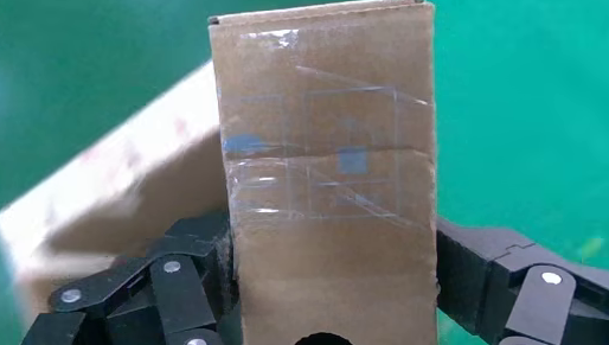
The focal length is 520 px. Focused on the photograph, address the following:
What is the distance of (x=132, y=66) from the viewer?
58.1 cm

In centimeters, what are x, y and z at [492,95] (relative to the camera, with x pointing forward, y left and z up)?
(51.9, -18.6, 7.6)

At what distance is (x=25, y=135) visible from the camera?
1.965 ft

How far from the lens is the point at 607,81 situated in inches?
19.90

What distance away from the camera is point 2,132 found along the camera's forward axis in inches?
23.79

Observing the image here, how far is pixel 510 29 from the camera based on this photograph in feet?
1.70

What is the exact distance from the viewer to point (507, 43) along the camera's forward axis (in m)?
0.52

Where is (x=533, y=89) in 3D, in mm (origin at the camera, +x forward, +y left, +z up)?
(514, -225, 81)

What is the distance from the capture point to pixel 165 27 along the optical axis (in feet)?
1.90

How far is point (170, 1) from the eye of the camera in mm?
584

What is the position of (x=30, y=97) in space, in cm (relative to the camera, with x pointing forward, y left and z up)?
(60.0, 32.5, 8.8)

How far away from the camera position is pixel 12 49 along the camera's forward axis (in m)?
0.61
